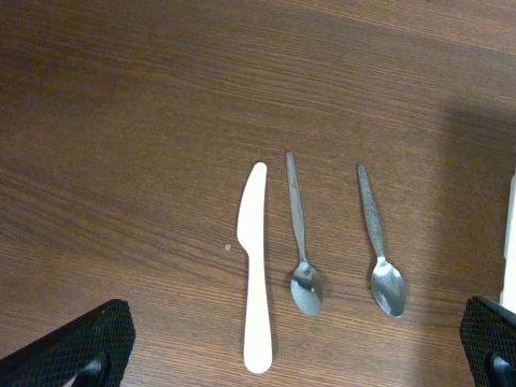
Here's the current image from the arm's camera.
To bring the steel spoon near 388,285 toward the white knife near 249,221, should the gripper drag it rightward in the image?
=> no
Which of the white knife near 249,221 or the steel spoon near 388,285 could be slid right, as the camera sees it, without getting any closer to the other?
=> the steel spoon
